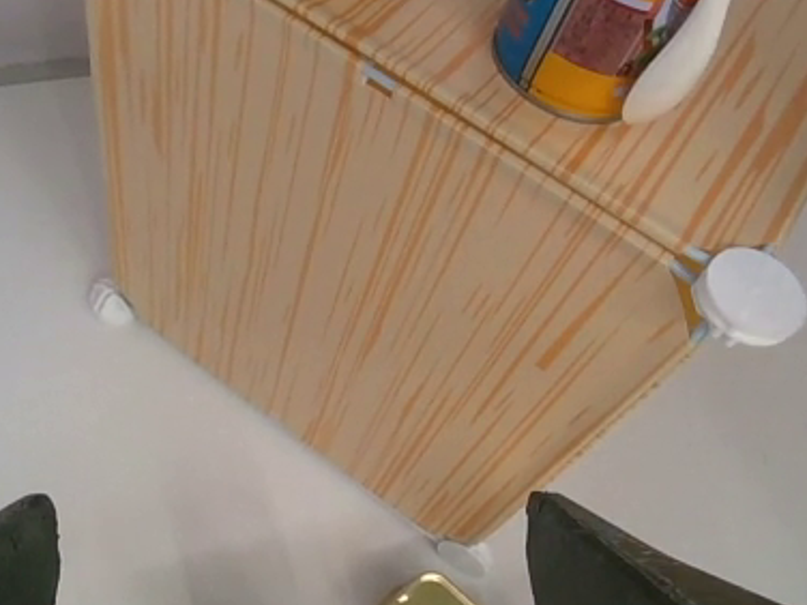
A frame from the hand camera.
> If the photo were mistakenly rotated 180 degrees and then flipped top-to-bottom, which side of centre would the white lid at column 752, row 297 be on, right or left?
Left
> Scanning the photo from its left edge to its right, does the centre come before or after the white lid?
Before
